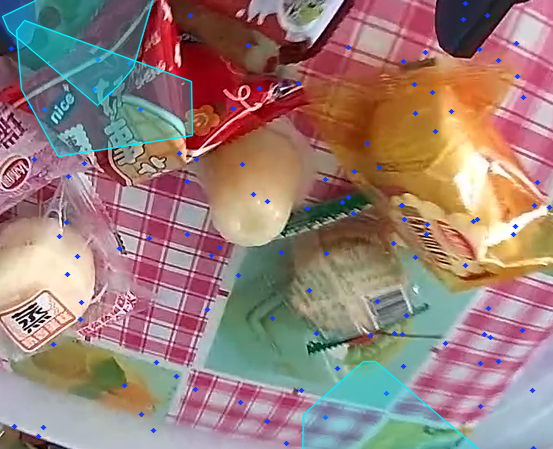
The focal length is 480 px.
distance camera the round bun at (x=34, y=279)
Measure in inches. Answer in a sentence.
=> The camera is 7.1 inches from the round bun at (x=34, y=279).
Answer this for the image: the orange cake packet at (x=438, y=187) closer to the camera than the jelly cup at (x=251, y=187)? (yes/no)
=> yes
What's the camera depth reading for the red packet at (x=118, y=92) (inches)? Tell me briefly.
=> 5.0 inches, roughly.
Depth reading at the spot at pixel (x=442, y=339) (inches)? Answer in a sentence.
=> I'd say 9.6 inches.
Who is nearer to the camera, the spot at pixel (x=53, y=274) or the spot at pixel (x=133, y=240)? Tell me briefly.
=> Closer: the spot at pixel (x=53, y=274)
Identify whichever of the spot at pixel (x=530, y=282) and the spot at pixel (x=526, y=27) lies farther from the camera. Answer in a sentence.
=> I'd go with the spot at pixel (x=530, y=282).
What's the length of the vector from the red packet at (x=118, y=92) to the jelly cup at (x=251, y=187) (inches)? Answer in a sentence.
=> I get 2.2 inches.
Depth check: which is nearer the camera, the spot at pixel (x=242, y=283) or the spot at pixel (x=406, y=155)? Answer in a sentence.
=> The closer one is the spot at pixel (x=406, y=155).
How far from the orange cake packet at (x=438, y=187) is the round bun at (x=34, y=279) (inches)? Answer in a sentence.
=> I'd say 6.2 inches.
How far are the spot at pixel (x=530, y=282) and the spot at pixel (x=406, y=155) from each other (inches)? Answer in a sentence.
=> My estimate is 5.3 inches.
